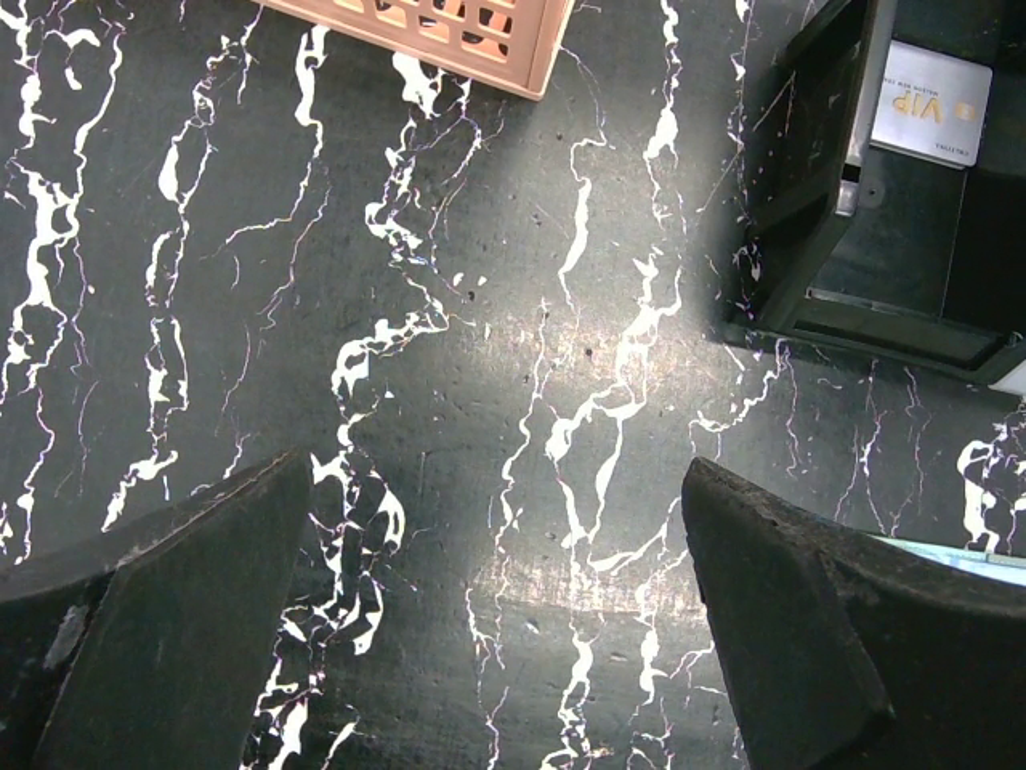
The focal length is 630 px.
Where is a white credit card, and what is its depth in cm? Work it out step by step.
Location: (932, 108)
Edge pixels: (921, 155), (943, 55)
Apparent span = sqrt((943 - 921)**2 + (155 - 55)**2) = 102 px
True span ~ 5.3 cm
Distance = focal length * true span / apparent span = 630 * 5.3 / 102 = 32.7 cm
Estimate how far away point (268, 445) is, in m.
0.297
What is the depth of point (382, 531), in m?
0.299
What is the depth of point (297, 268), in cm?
30.1
